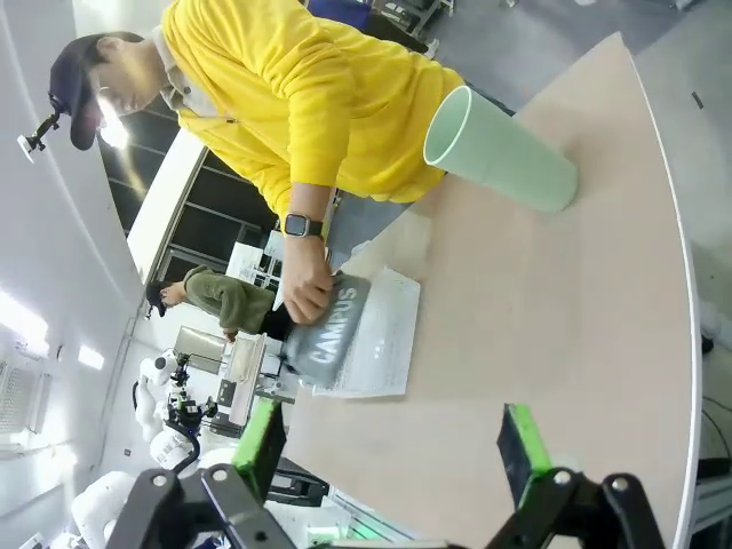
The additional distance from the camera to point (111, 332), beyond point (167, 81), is 399 centimeters.
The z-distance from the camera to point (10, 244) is 185 centimeters.
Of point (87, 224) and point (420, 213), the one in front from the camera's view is point (420, 213).
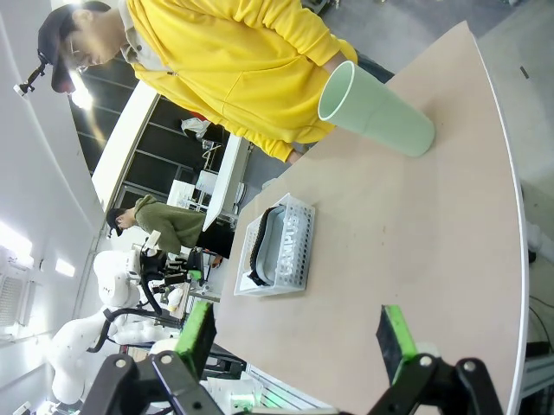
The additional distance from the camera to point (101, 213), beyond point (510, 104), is 468 centimeters.
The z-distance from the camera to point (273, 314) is 74 centimeters.
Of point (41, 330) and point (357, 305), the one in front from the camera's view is point (357, 305).
